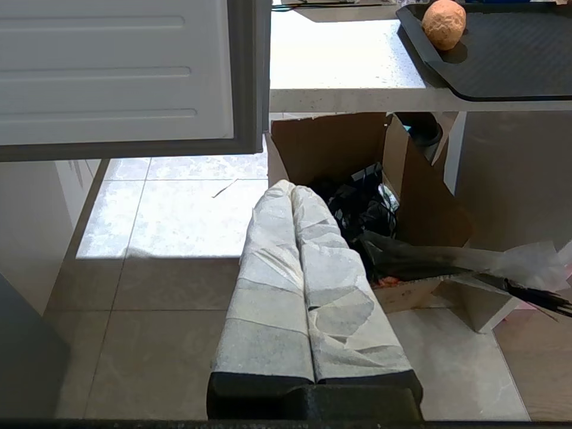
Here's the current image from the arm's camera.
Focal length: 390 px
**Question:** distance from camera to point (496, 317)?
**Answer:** ~1.133m.

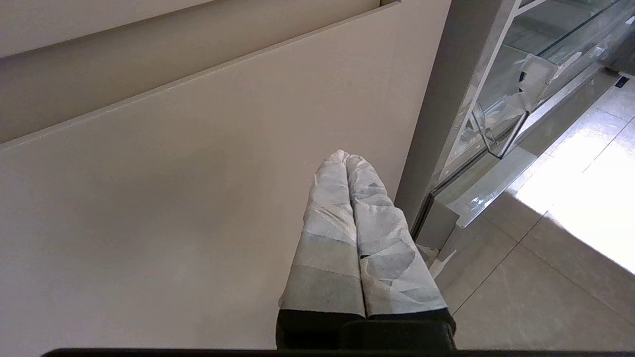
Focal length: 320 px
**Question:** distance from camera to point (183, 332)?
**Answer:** ~0.256m.

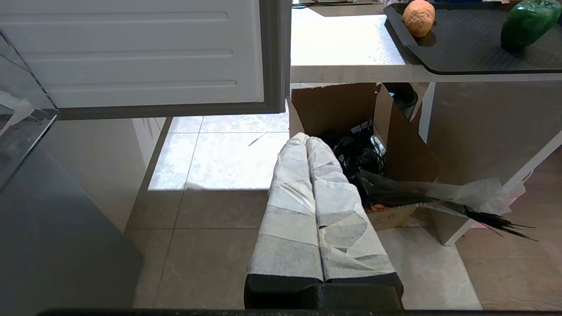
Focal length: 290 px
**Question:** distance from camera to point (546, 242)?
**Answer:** ~1.170m.

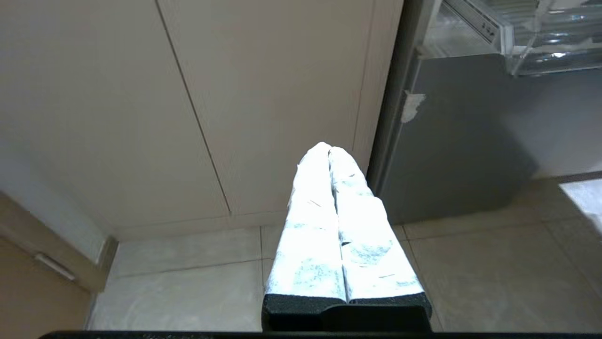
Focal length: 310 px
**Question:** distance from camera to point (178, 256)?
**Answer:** ~1.158m.

